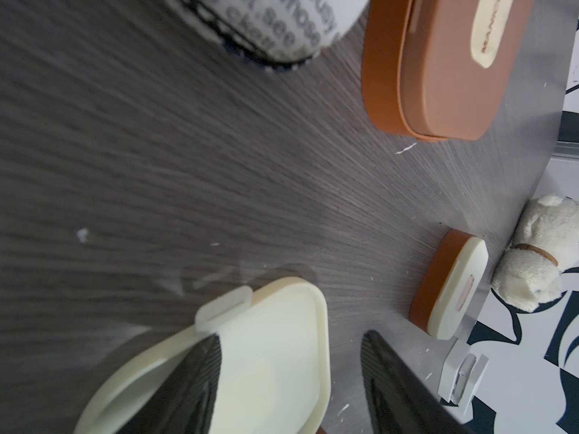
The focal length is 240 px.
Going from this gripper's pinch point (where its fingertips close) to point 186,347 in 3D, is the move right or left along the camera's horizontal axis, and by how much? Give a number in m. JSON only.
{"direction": "left", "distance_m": 0.035}

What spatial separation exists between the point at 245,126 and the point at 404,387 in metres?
0.086

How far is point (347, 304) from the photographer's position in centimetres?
16.3

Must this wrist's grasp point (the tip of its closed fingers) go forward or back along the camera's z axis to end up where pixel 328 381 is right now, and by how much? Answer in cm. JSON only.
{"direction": "forward", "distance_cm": 6.3}

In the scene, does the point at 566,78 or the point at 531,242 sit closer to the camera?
the point at 566,78

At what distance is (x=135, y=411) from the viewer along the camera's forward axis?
83 millimetres

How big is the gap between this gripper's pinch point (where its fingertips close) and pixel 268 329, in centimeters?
2.0

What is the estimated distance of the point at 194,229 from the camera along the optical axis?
8.0 centimetres

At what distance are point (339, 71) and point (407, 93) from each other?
28mm

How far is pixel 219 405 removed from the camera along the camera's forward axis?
108mm

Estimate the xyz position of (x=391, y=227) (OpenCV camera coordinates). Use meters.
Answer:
(0.070, 0.007, 0.169)

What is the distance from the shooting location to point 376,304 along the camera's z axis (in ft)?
0.635

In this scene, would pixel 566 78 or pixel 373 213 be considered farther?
pixel 566 78

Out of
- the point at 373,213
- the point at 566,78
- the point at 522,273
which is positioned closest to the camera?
the point at 373,213

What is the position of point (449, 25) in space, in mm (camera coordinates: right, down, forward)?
(61, -68, 91)

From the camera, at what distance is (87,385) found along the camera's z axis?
0.242 feet

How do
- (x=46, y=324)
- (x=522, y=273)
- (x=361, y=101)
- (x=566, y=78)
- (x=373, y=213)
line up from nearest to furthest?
(x=46, y=324) < (x=361, y=101) < (x=373, y=213) < (x=566, y=78) < (x=522, y=273)

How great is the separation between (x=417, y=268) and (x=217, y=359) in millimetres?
200

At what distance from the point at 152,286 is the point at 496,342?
0.857m

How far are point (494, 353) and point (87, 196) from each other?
886 mm

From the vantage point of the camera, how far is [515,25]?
131 mm

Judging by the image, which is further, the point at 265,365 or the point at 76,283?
the point at 265,365

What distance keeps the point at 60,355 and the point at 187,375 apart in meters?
0.035

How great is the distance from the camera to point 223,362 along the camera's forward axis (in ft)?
0.338

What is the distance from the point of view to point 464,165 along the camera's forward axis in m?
0.227

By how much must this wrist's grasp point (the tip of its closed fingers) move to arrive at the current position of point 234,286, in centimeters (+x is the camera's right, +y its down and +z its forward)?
(-2.0, -2.1, 0.1)

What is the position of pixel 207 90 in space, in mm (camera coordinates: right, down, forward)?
(-24, -35, 69)
